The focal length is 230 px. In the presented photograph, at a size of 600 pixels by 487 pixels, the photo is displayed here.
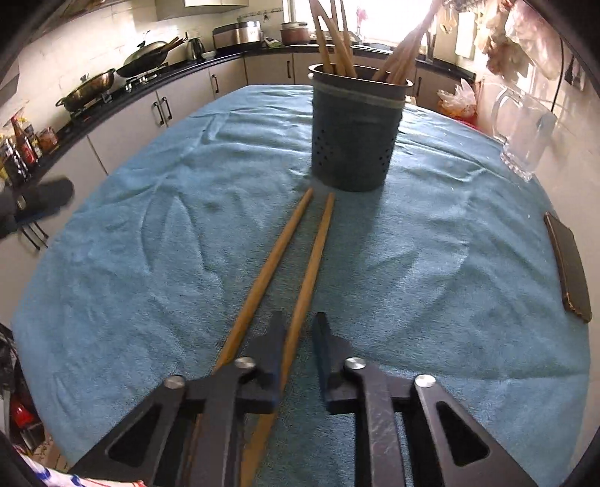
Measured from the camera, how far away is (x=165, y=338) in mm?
124

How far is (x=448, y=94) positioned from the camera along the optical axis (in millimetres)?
738

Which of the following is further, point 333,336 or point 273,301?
point 273,301

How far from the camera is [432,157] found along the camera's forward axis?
23.5 centimetres

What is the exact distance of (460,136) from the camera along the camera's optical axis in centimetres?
29.1

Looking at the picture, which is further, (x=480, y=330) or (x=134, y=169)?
(x=134, y=169)

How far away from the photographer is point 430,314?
0.128 metres

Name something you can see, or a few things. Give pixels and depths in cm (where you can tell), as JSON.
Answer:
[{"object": "flat dark case", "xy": [570, 270]}, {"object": "perforated holder", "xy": [356, 142], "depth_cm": 15.4}, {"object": "ribbed glass mug", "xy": [525, 135]}]

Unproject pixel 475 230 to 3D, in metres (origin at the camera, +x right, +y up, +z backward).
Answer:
(0.168, 0.027, -0.167)

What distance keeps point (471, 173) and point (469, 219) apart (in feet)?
0.348

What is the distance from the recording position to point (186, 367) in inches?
4.51

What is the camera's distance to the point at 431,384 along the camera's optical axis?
0.063 m

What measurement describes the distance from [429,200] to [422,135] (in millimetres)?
168

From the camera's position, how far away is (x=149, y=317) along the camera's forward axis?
0.132 m

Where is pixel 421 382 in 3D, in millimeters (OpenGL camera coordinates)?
(45, -44, -65)

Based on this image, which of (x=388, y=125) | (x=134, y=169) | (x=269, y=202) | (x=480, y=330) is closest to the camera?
(x=480, y=330)

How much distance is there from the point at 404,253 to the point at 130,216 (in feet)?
0.847

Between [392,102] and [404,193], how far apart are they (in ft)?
0.304
